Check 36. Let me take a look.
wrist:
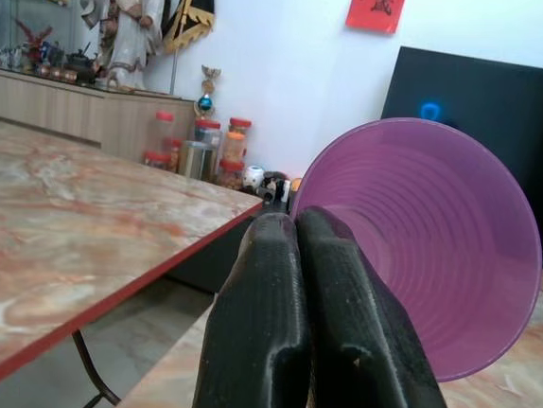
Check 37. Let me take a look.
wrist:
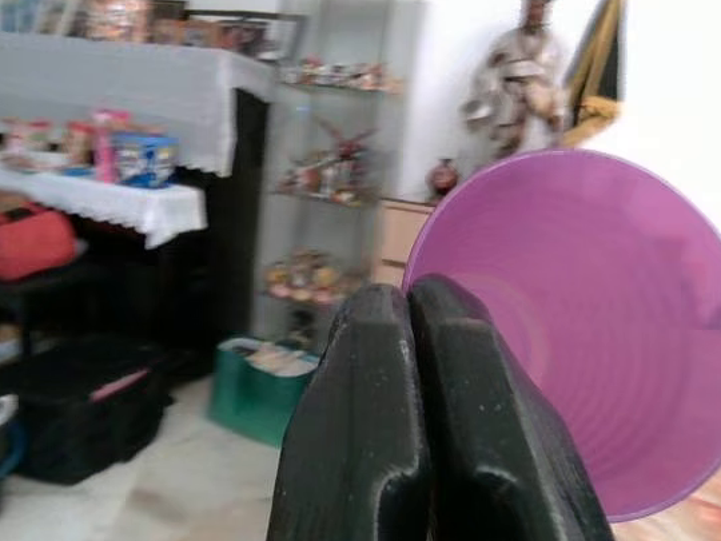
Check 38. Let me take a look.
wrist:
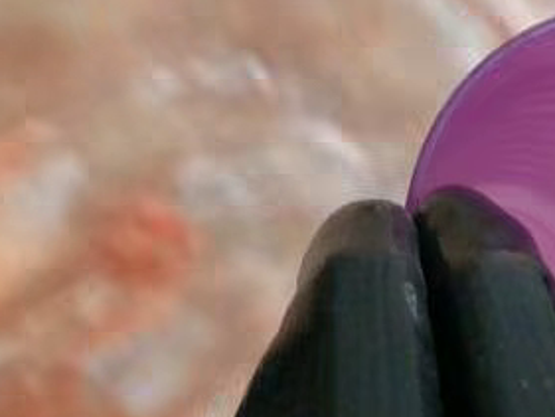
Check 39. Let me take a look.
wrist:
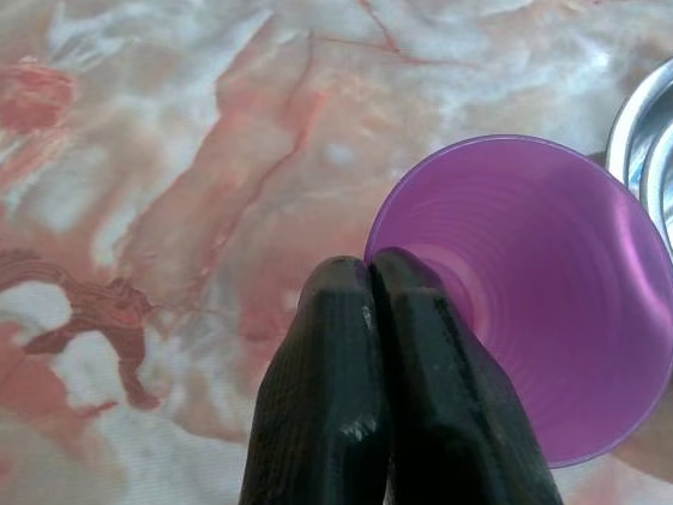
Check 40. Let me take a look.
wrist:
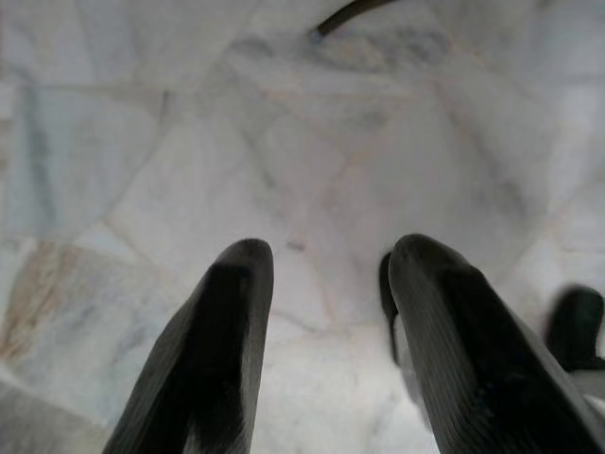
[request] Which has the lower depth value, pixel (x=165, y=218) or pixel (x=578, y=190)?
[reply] pixel (x=578, y=190)
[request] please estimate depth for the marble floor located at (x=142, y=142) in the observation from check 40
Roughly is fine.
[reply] roughly 81 cm
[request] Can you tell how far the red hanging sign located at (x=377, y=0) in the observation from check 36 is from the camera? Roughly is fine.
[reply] roughly 148 cm
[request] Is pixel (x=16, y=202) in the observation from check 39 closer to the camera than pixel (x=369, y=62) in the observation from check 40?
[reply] yes
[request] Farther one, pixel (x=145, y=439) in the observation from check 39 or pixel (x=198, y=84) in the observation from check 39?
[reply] pixel (x=198, y=84) in the observation from check 39
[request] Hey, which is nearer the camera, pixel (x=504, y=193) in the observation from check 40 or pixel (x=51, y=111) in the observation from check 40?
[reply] pixel (x=504, y=193) in the observation from check 40
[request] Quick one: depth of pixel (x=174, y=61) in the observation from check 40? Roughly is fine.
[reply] roughly 81 cm
